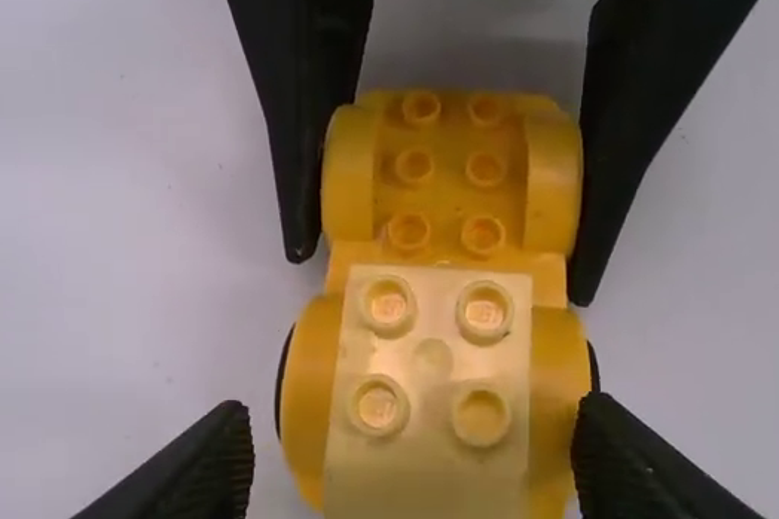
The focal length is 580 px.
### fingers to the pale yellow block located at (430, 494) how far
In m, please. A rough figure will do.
Something like 0.01 meters.

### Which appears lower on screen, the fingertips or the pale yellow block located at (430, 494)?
The pale yellow block located at (430, 494) is lower in the photo.

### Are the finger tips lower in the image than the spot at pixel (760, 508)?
No.

